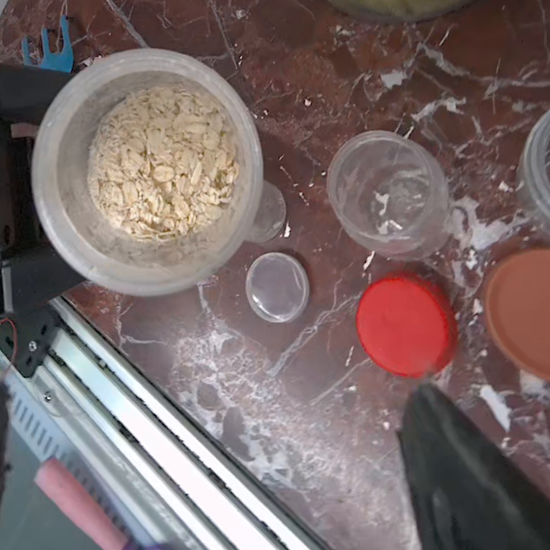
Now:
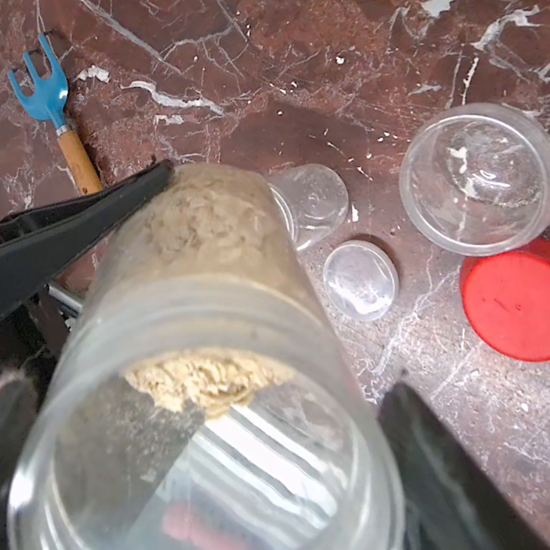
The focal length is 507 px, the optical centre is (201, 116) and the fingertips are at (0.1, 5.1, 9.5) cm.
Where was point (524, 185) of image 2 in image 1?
[419, 192]
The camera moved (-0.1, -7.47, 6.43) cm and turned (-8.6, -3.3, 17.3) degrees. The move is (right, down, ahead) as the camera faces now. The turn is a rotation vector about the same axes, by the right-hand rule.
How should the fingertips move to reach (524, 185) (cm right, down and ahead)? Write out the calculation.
In image 1: (419, 192)
Lens distortion: small
With the camera's turn undone = (419, 192) rotated by (8.6, 3.3, -17.3) degrees = (455, 43)
Disparity in y = 43 − 185 = -142 px
Pixels from centre = 43 − 116 = -73 px
Depth = (focal length × move down − pixels from centre × move ahead) / disparity = (507 × (-7.47) − (-73) × 6.43) / (-142) = (-3787.29 − (-469.39)) / (-142) = -3317.9 / (-142) = 23.4 cm
Right of the camera ≈ 14.9 cm
Down from the camera ≈ 3.0 cm
From the fingertips = (right, down, depth) − fingertips = (14.9, 3.0, 23.4) − (0.1, 5.1, 9.5) = (14.8, -2.1, 13.9) cm
Between the fingers? no
